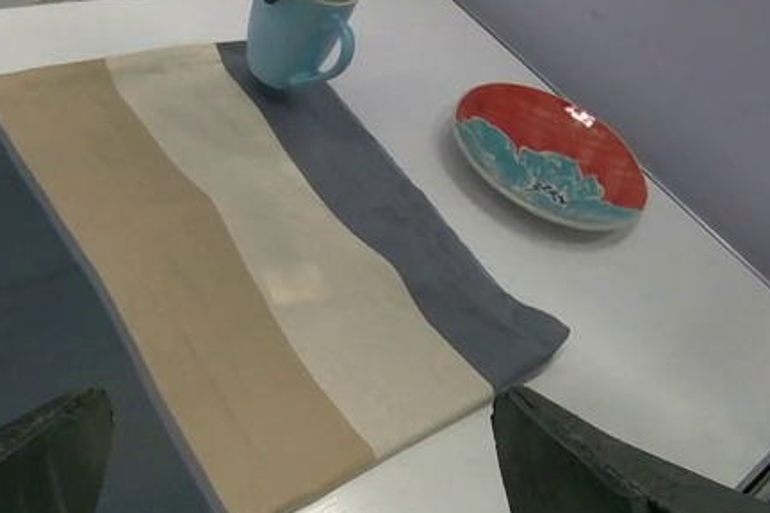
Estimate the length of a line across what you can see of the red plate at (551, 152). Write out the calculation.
True span ≈ 21.3 cm
Edges: (458, 102), (640, 211)
Span in the image = √((640 − 458)² + (211 − 102)²) = 212 px
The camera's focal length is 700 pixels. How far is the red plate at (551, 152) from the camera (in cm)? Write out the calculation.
Distance = focal length × true span ÷ span in the image = 700 × 21.3 ÷ 212 = 70.3 cm
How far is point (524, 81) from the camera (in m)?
0.826
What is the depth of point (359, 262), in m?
0.558
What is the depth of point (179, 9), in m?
0.706
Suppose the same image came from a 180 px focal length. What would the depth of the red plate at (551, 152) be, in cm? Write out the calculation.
Distance = focal length × true span ÷ span in the image = 180 × 21.3 ÷ 212 = 18.1 cm
